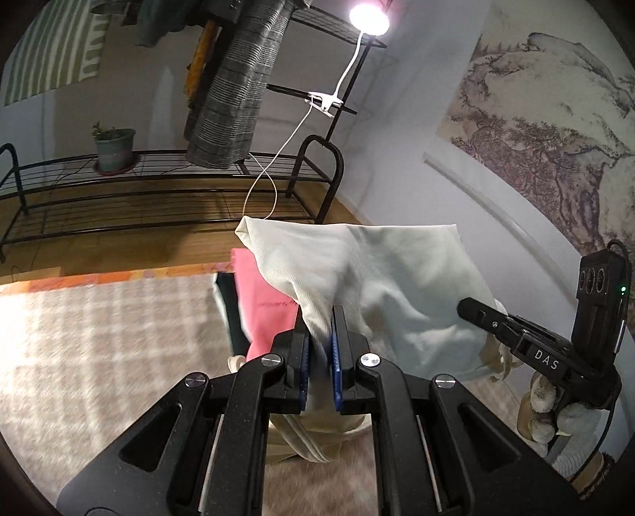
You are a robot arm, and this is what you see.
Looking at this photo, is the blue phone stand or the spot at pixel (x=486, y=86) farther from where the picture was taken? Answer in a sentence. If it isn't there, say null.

null

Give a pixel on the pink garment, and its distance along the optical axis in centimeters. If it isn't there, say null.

(x=270, y=305), 22.2 cm

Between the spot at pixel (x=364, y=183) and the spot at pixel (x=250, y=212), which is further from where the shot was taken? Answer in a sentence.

Of the spot at pixel (x=250, y=212) and the spot at pixel (x=364, y=183), the camera is farther from the spot at pixel (x=364, y=183).

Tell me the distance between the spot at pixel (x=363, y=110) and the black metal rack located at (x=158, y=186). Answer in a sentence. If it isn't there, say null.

The distance of the spot at pixel (x=363, y=110) from the black metal rack located at (x=158, y=186) is about 118.5 cm.

